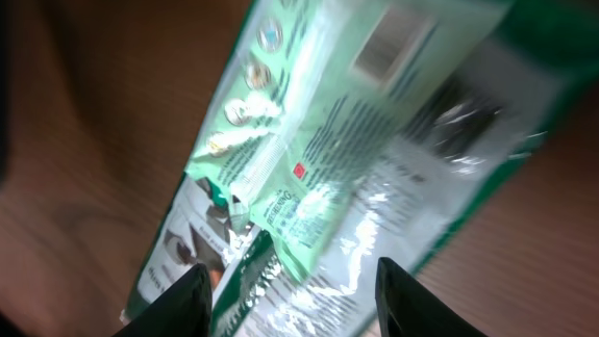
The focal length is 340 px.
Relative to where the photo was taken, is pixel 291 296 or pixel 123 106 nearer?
pixel 291 296

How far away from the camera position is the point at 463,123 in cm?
13.2

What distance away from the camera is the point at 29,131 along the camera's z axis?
0.884ft

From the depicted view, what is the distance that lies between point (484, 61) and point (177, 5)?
0.525 ft

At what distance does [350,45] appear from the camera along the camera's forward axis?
0.119m

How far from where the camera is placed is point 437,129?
136 mm

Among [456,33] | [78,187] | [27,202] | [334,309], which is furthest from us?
[27,202]

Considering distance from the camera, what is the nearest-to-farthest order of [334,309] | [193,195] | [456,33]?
[456,33], [334,309], [193,195]

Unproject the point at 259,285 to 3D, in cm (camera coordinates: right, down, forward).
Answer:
(-2.2, 6.4, 18.5)

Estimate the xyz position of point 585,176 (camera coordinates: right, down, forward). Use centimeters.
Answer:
(10.8, 0.3, 13.0)

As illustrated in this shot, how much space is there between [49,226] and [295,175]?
0.865 feet

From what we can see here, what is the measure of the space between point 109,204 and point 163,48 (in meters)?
0.124

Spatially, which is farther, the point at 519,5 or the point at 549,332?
the point at 549,332

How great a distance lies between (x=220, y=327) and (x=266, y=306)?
0.137 ft

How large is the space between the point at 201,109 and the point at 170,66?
0.111ft

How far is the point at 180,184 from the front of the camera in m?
0.206

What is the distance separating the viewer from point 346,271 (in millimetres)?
164

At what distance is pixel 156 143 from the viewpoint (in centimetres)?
21.4

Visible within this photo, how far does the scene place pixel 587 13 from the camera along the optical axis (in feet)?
0.384

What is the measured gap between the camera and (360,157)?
0.126m

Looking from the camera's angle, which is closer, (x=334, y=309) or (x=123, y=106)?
(x=334, y=309)

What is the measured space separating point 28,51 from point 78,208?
128 millimetres

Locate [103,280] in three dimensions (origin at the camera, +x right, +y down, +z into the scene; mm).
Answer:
(-159, 91, 266)
